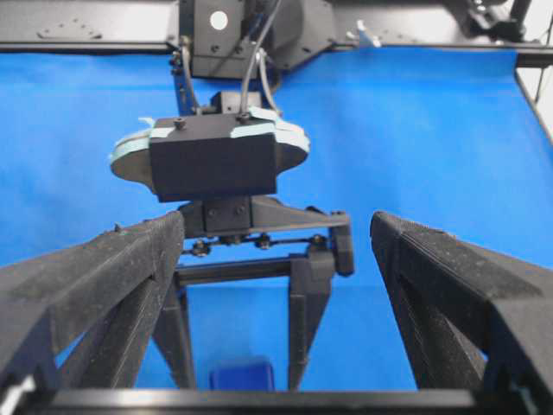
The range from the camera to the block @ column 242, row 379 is 35.4 centimeters.
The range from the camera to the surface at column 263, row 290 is 44.5 centimeters.
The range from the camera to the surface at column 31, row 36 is 68.6 centimeters.
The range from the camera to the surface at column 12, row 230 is 48.1 centimeters.
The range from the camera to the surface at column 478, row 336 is 9.3 centimeters.
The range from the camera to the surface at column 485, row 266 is 10.8 centimeters.
